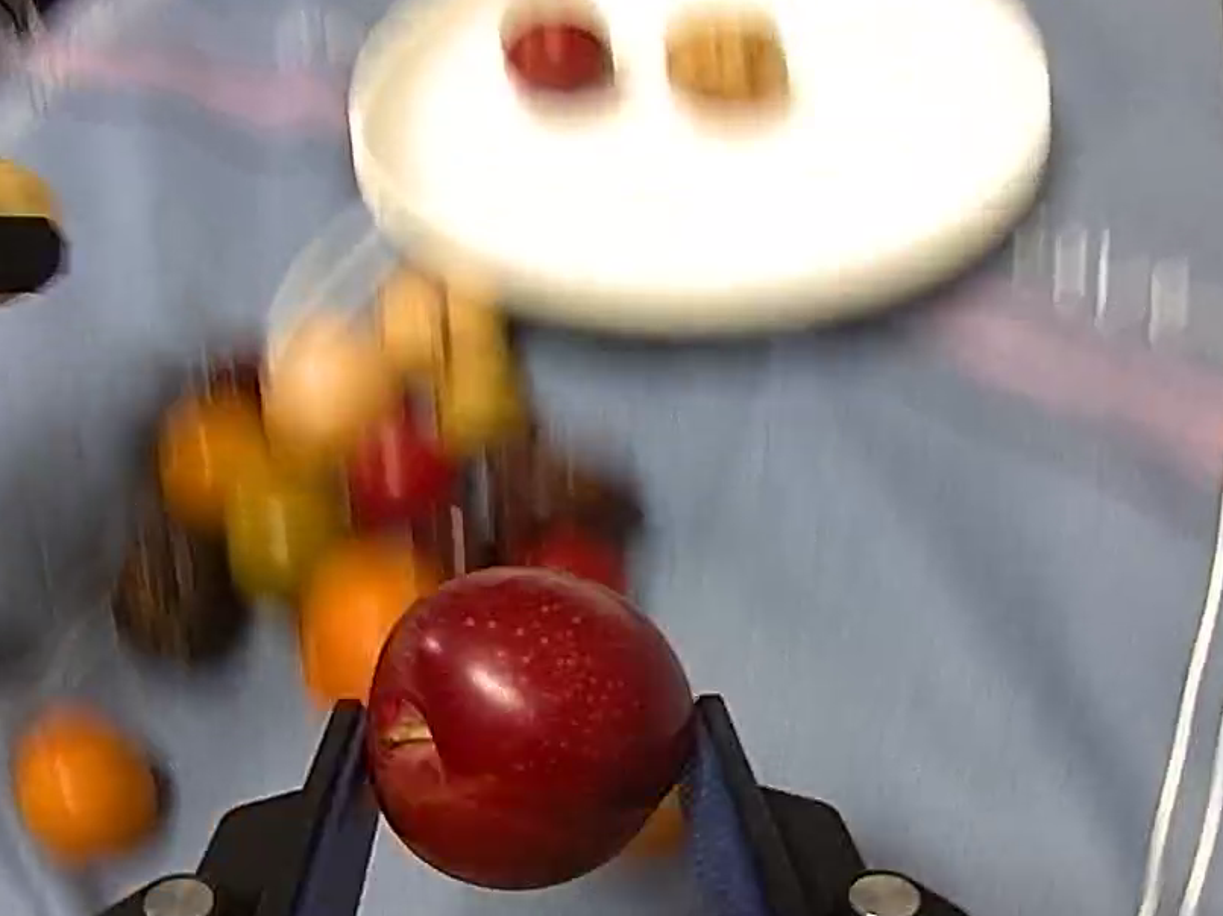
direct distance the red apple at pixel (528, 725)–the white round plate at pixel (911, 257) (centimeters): 19.4
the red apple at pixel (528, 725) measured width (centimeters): 3.7
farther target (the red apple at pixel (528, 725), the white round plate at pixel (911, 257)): white round plate
